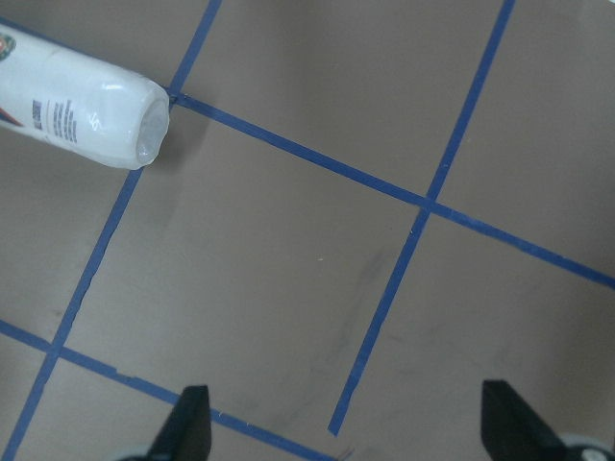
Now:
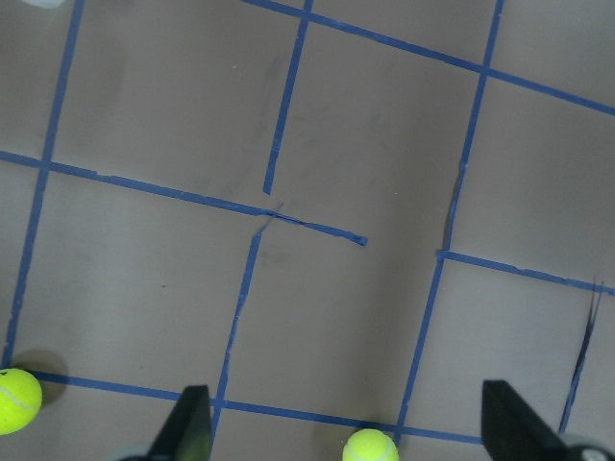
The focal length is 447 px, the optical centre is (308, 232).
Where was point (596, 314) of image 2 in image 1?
out of view
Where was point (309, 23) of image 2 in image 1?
[431, 215]
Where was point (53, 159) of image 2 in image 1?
[66, 345]
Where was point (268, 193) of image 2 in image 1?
[335, 433]
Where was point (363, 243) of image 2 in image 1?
out of view
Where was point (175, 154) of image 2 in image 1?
[221, 361]
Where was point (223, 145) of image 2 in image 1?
[286, 360]
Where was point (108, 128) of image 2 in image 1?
[143, 314]
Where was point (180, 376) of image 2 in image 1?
out of view
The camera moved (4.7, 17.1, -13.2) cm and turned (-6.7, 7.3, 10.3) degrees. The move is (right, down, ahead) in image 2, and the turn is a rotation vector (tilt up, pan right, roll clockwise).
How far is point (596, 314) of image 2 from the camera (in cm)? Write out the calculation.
In image 1: out of view, so can't triangulate
Estimated depth ≈ 61.5 cm
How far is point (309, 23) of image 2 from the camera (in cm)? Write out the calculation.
In image 1: (431, 215)
Lens distortion: small
With the camera's turn undone = (431, 215) rotated by (6.7, -7.3, -10.3) degrees = (363, 147)
Parallax in y = 147 − 23 = 124 px
Pixels from centre = 147 − 232 = -85 px
Depth = (focal length × move down − pixels from centre × move ahead) ÷ parallax = (447 × 17.1 − (-85) × (-13.2)) ÷ 124 = (7643.7 − 1122) ÷ 124 = 6521.7 ÷ 124 = 52.6 cm
